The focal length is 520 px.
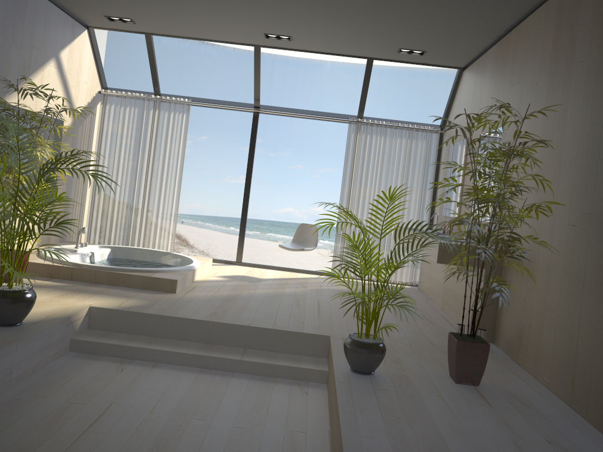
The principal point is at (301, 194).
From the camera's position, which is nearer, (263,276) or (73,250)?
(73,250)

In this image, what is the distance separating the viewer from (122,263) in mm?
5911

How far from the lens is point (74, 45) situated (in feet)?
19.8

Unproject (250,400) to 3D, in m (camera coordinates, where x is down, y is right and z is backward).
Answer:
(1.26, -0.31, -3.20)

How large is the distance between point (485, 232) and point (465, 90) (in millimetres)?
3236

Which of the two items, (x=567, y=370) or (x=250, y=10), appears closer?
(x=567, y=370)

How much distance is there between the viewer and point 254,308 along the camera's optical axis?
454 cm

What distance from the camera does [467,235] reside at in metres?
2.87

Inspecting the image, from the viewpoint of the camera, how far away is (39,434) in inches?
98.7

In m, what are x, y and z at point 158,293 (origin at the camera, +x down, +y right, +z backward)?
(0.88, -1.29, -4.67)

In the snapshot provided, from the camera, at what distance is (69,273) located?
15.7 ft

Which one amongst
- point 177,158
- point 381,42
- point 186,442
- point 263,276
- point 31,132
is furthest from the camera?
point 177,158

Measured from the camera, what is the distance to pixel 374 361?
3.06 metres

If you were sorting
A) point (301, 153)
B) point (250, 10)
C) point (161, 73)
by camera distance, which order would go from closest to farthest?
1. point (250, 10)
2. point (161, 73)
3. point (301, 153)

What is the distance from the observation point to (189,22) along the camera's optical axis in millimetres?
5694

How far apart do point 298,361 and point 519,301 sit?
66.5 inches

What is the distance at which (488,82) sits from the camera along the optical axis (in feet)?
17.1

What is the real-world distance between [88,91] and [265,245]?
11.2 metres

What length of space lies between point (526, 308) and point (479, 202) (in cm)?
111

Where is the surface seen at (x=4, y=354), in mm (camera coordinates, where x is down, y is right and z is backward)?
(876, -1634, -2867)

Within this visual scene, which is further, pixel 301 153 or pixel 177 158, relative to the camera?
pixel 301 153

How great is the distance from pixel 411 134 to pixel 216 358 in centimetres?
422

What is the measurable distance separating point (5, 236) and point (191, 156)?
13697 mm
